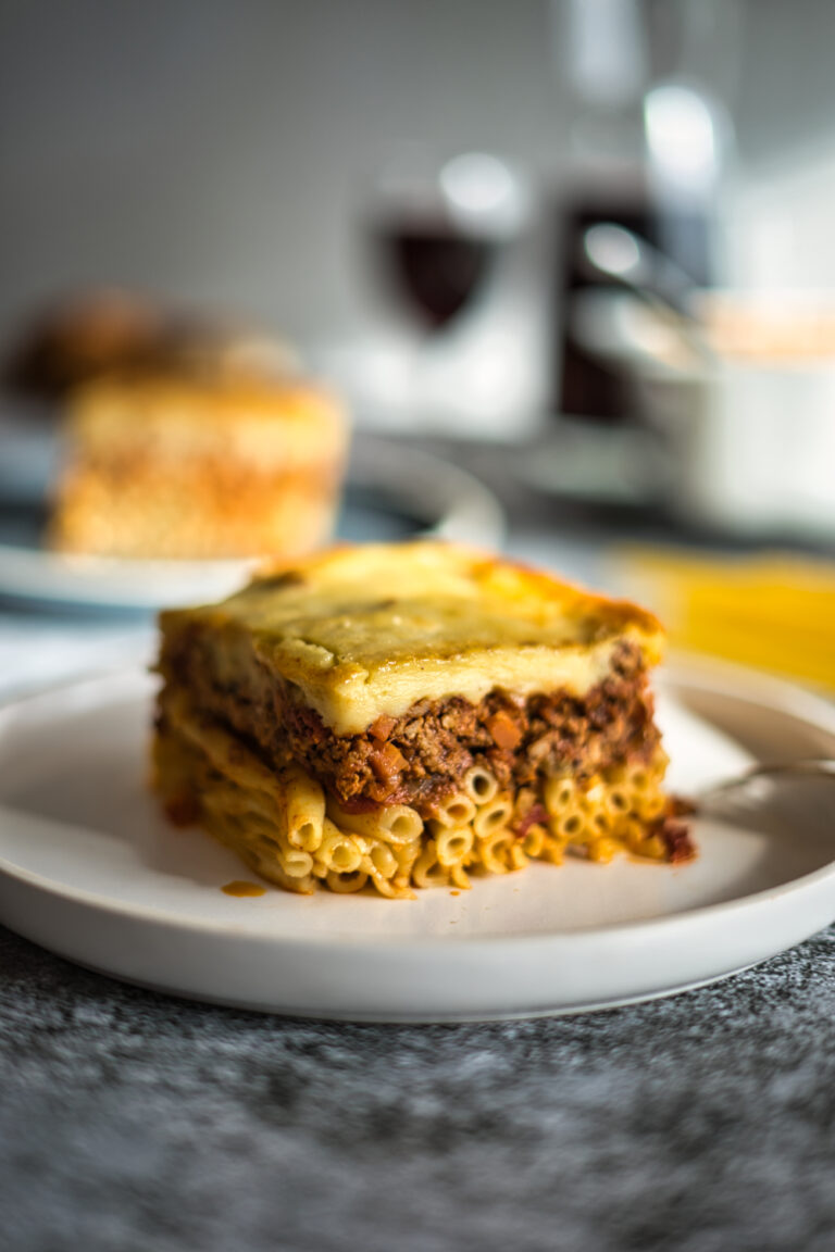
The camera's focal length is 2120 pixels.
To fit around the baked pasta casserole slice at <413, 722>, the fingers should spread 7.8 centimetres.
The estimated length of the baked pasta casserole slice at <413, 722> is 11.0 centimetres.
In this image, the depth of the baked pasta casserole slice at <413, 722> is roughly 45.4 centimetres.
